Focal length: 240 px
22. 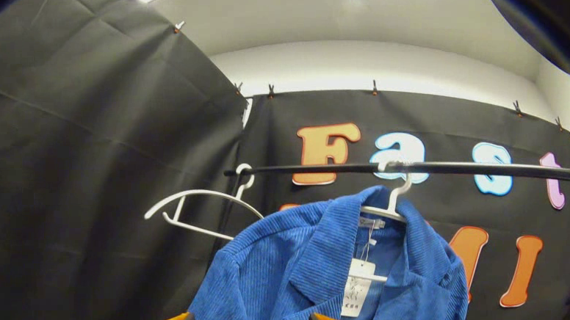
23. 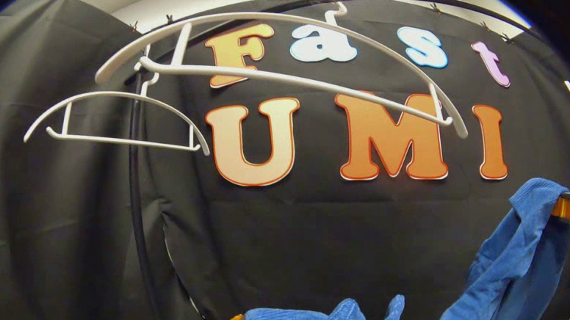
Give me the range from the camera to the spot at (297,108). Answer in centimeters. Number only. 74
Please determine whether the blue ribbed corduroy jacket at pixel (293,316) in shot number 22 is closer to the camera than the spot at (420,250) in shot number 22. yes
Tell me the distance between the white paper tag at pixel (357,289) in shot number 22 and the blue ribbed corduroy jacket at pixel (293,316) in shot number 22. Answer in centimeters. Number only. 12
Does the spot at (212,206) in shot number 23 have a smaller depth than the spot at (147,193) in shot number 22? no
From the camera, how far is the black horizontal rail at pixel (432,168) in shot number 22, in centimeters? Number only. 28
